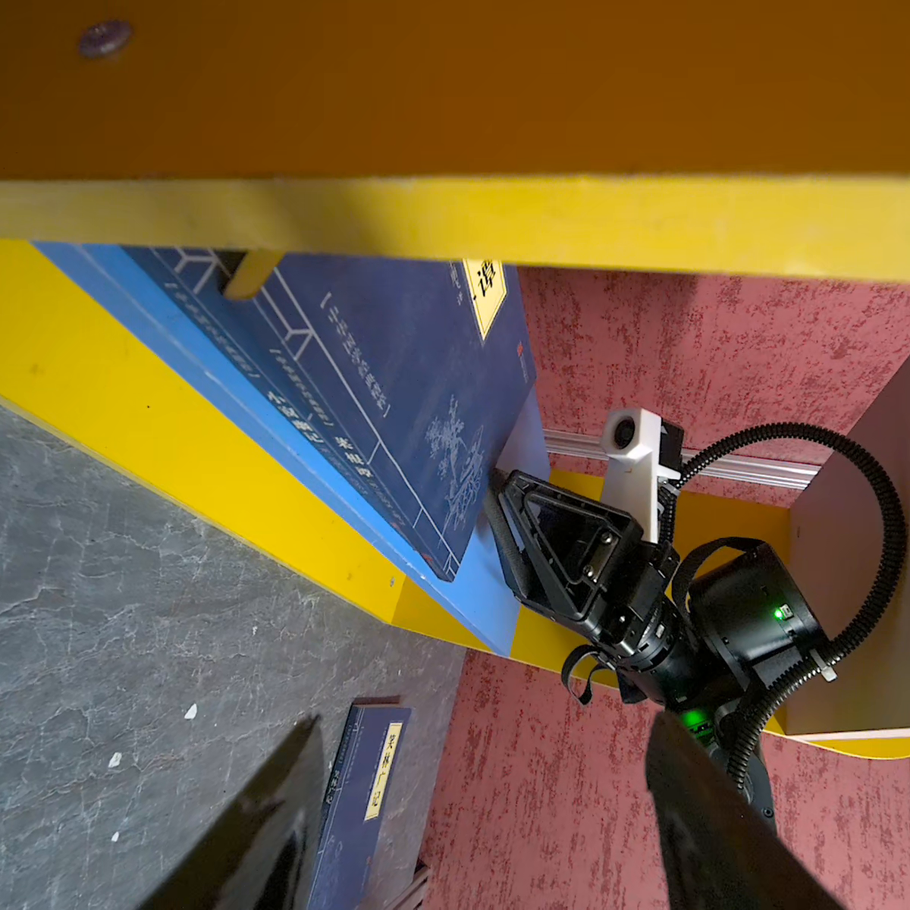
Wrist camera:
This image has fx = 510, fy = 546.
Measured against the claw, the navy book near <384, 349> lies left.
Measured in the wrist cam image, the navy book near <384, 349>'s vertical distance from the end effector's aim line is 4.0 cm up.
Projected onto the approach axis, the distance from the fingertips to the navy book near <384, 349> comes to 10.5 cm.
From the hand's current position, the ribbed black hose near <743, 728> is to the right.
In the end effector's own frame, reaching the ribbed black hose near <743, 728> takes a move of 16.0 cm right, 19.4 cm down and 14.6 cm forward.
